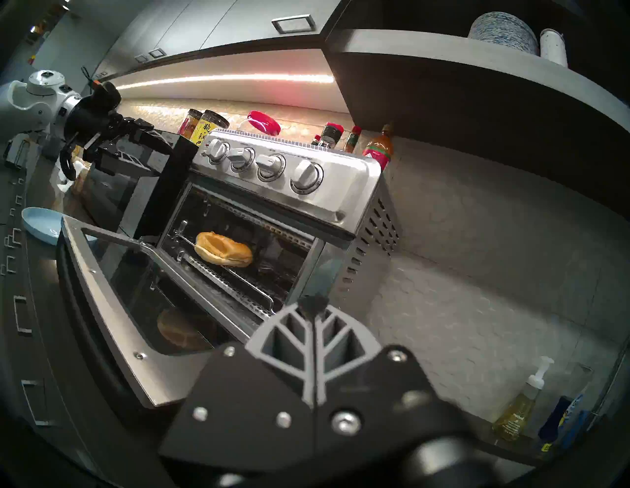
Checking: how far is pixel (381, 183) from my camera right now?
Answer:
12.5 inches
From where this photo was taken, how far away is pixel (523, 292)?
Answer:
19.3 inches
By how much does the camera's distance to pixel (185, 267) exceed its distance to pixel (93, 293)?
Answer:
10.7 inches
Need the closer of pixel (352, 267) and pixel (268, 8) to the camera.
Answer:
Pixel (352, 267)
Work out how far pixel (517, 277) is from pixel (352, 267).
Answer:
18.3 inches
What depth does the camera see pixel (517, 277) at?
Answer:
19.7 inches
